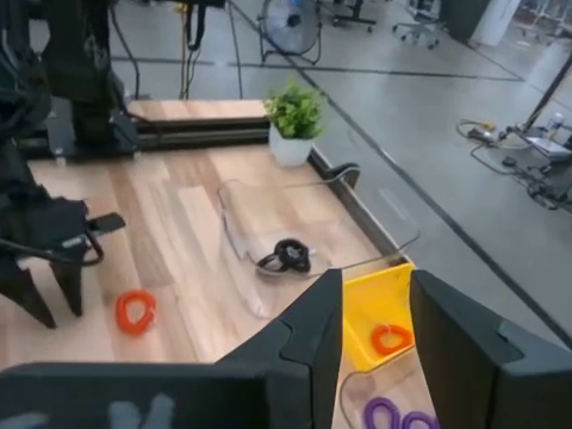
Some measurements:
tcp to the red keychain seen at (x=392, y=329) along the approach axis, how far
1. 18 centimeters
2. 66 centimeters
3. 34 centimeters

3

How much should the claw move across and up or down to aim at the red keychain seen at (x=392, y=329)?
1. 6 centimeters left and 27 centimeters down
2. 6 centimeters right and 27 centimeters down
3. 6 centimeters left and 27 centimeters up
4. 6 centimeters right and 27 centimeters up

2

How far in the gripper's pointing direction does the red-orange spring keychain seen at (x=132, y=328) lie beyond the fingertips?
1. 27 centimeters
2. 5 centimeters
3. 8 centimeters
4. 15 centimeters

1

What lateral correction lines the TCP up with the red-orange spring keychain seen at (x=132, y=328)?
1. 25 centimeters left
2. 25 centimeters right

1

